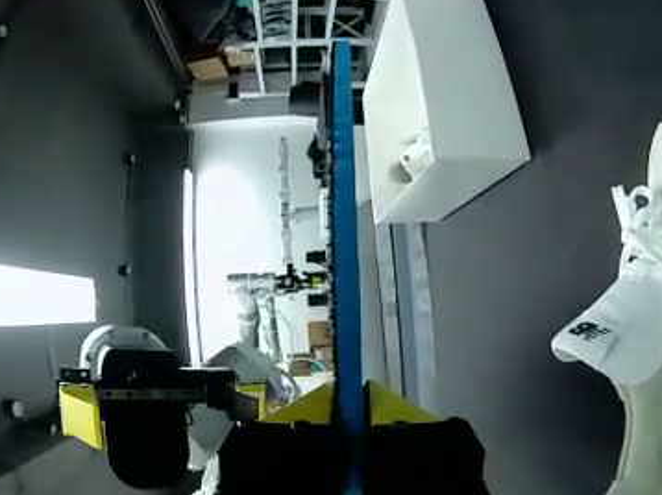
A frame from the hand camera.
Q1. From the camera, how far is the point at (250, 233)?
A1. Roughly 15.9 ft.

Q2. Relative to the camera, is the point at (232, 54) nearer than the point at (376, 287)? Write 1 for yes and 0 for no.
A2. 0

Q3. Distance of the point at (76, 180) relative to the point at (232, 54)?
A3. approx 7.6 ft

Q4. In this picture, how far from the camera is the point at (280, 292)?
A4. Maybe 6.3 ft.

